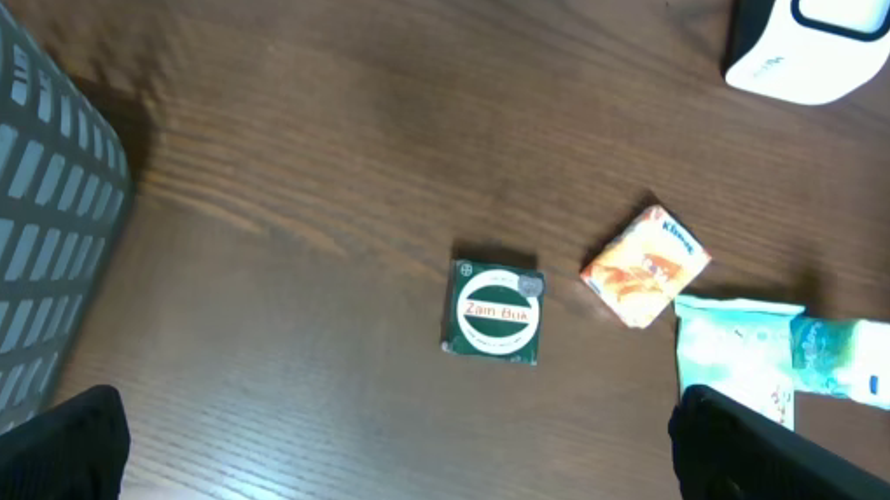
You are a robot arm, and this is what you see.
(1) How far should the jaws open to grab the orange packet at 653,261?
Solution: 7.5 centimeters
